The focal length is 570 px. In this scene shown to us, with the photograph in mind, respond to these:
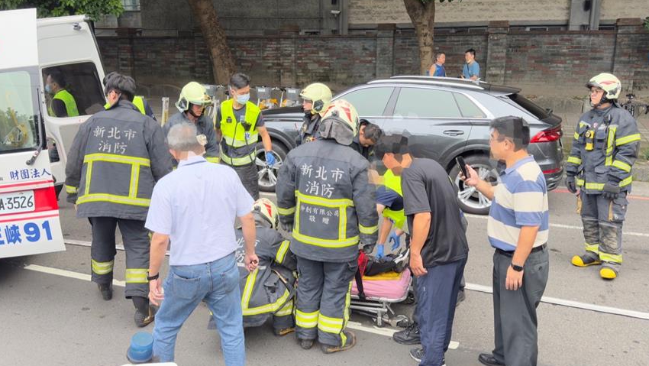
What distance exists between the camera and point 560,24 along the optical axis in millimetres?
16340

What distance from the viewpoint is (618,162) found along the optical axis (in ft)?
17.5

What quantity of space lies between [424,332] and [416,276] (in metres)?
0.36

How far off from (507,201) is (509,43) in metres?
12.6

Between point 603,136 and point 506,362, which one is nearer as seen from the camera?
point 506,362

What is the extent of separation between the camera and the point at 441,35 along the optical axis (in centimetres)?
1519

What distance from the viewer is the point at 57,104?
6.90 metres

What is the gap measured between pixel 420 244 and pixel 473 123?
13.3ft

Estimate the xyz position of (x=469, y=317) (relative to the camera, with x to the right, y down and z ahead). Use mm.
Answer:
(1185, 1101, 4724)

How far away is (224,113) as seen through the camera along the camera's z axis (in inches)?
239

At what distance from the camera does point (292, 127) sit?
8.08m

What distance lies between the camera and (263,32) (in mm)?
17702

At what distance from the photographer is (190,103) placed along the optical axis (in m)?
5.32

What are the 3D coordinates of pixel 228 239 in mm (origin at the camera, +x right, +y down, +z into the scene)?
(-570, 336, 3378)

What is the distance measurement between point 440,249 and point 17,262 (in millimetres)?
4418

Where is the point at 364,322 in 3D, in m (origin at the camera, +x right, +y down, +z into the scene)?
(0.32, 1.13, 4.63)

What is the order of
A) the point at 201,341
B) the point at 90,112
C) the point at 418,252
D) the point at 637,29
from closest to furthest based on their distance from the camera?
the point at 418,252 → the point at 201,341 → the point at 90,112 → the point at 637,29

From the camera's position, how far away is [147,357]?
9.79ft

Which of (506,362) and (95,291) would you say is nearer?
(506,362)

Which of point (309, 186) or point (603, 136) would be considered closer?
point (309, 186)

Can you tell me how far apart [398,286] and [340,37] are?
39.9 feet

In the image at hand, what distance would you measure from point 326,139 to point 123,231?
1.86 m

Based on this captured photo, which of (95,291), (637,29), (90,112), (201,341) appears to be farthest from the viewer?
(637,29)
